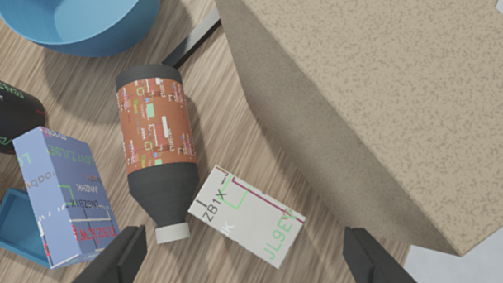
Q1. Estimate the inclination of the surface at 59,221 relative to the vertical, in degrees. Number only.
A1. 90

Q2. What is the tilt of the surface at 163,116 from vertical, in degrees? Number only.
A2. 57

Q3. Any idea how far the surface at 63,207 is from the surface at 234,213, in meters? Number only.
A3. 0.150

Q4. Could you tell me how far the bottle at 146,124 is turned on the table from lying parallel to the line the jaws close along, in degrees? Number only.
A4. 78

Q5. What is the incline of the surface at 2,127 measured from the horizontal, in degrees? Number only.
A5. 90

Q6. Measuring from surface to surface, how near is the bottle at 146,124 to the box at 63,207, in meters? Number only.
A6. 0.040

